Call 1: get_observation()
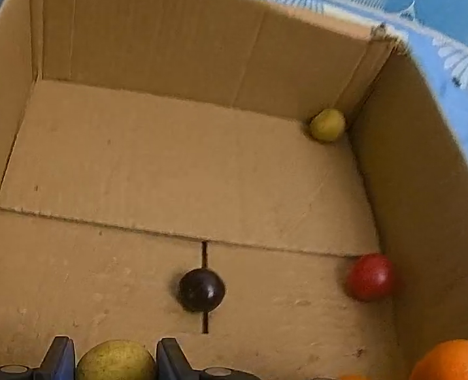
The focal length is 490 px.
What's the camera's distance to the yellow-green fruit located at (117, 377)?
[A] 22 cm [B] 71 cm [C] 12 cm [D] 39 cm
[C] 12 cm
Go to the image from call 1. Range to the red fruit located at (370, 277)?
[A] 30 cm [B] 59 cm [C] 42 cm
[A] 30 cm
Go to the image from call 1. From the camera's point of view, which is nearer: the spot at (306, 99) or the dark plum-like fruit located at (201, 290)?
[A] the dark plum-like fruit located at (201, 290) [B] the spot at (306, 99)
[A] the dark plum-like fruit located at (201, 290)
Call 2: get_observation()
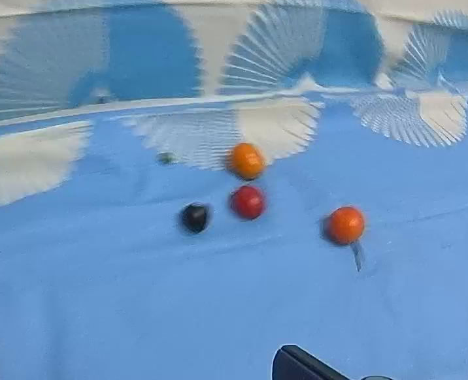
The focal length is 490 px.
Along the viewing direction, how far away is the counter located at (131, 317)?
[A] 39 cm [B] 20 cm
[A] 39 cm
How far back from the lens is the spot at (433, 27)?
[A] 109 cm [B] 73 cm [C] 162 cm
[B] 73 cm
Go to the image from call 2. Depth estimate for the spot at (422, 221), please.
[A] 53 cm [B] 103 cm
[A] 53 cm
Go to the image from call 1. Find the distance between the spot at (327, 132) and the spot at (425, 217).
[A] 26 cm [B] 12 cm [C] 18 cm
[B] 12 cm
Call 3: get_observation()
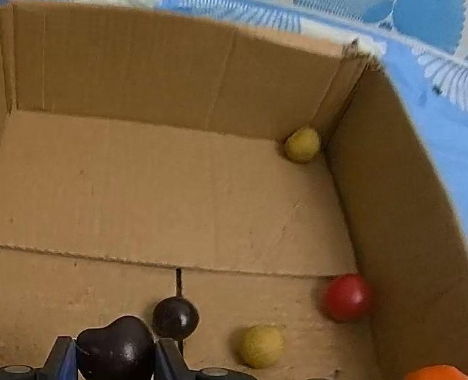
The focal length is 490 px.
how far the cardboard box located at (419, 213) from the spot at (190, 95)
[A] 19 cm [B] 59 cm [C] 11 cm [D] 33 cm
[A] 19 cm
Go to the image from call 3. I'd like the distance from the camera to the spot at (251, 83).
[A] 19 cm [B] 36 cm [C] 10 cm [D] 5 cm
[B] 36 cm
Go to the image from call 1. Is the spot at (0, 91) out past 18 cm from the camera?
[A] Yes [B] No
[A] Yes
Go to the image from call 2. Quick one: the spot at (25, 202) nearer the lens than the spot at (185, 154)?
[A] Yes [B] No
[A] Yes
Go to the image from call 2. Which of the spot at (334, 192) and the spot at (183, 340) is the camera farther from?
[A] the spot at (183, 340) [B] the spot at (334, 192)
[B] the spot at (334, 192)
